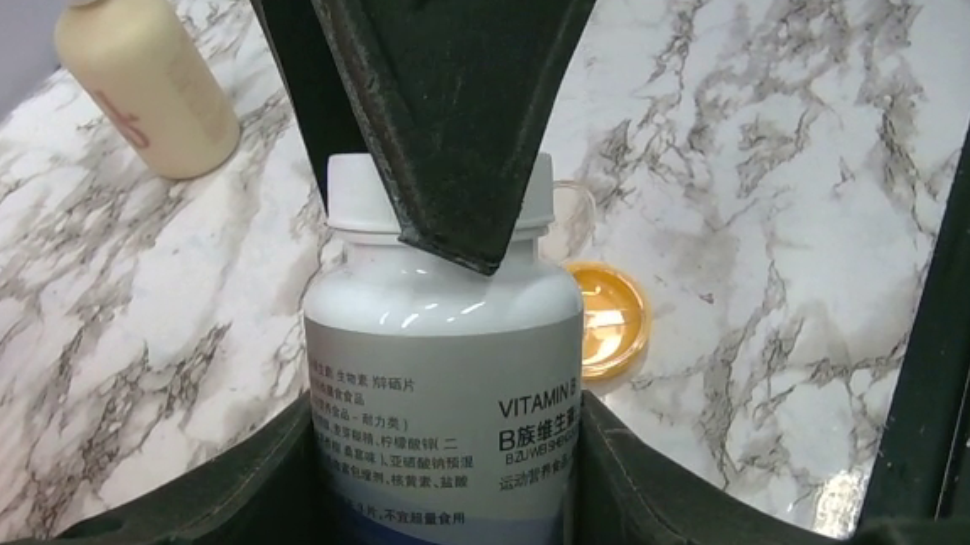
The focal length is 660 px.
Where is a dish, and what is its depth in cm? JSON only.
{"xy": [614, 353], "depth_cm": 37.7}
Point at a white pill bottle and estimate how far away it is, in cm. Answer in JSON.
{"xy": [446, 417], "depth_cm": 10.0}
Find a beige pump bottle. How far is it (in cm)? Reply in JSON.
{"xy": [134, 71], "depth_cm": 41.4}
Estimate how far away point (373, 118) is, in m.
0.090
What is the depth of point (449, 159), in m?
0.093
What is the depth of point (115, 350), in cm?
43.2
